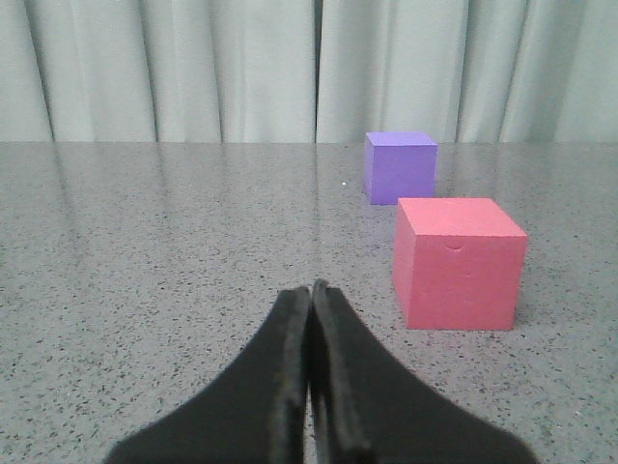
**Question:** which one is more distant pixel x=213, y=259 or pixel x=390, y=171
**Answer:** Pixel x=390, y=171.

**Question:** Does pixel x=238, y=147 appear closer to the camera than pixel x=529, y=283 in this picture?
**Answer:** No.

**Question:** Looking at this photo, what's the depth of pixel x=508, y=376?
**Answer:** 9.4 inches.

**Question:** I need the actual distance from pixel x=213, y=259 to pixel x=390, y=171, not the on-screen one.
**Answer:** 7.6 inches.

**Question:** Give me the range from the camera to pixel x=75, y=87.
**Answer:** 27.6 inches.

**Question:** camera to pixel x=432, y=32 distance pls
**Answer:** 26.0 inches.

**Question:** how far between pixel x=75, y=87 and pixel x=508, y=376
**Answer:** 27.2 inches.

